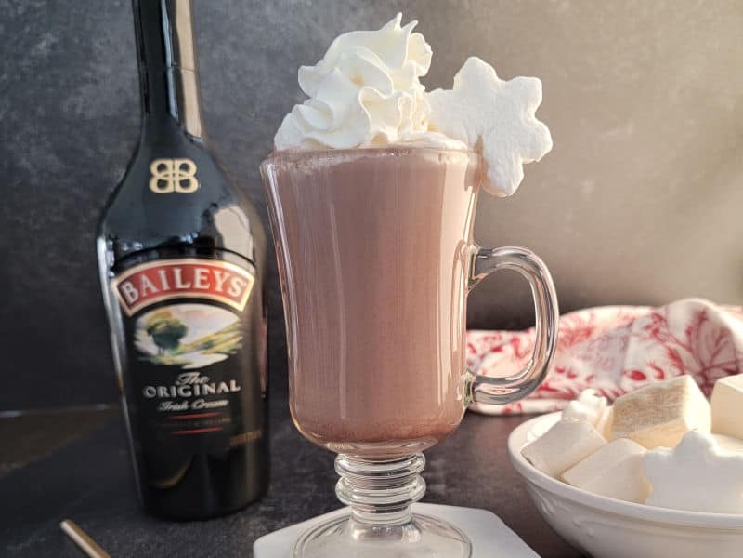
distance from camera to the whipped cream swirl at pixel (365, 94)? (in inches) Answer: 13 in.
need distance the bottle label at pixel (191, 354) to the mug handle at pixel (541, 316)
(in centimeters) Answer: 13 cm.
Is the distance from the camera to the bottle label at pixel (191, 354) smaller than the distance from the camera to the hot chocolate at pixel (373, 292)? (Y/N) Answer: N.
